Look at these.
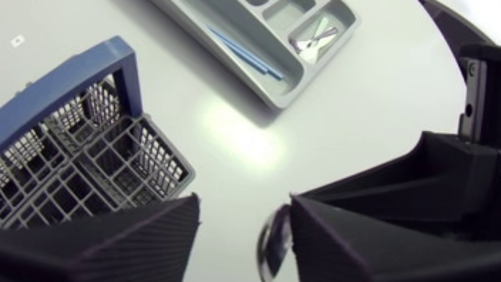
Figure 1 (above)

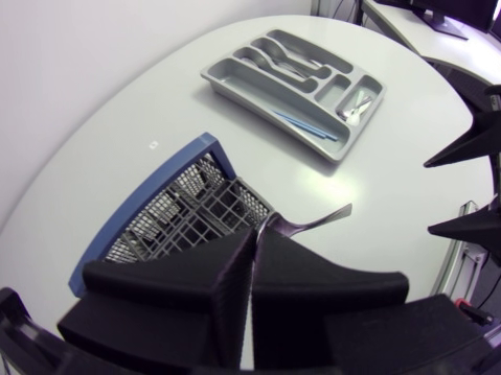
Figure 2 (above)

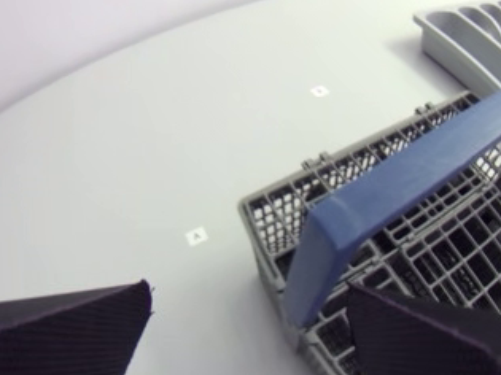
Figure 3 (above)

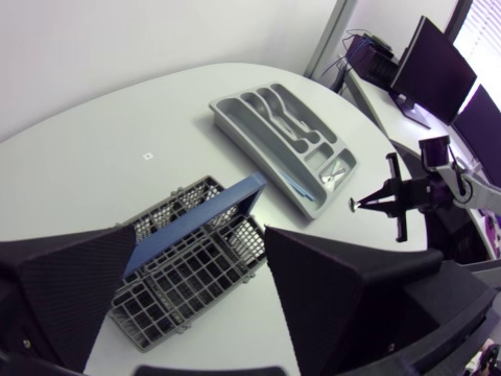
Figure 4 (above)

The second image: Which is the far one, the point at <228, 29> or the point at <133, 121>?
the point at <228, 29>
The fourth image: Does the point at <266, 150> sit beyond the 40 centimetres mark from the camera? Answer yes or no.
yes
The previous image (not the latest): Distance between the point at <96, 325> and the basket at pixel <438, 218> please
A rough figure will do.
19 centimetres
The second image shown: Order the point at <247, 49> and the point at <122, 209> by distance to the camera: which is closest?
the point at <122, 209>
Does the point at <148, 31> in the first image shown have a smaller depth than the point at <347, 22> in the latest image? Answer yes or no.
yes
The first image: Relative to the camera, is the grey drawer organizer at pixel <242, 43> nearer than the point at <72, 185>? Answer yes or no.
no
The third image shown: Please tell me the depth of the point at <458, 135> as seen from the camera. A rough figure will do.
11 centimetres
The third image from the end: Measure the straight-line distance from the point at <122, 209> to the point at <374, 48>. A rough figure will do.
81 centimetres
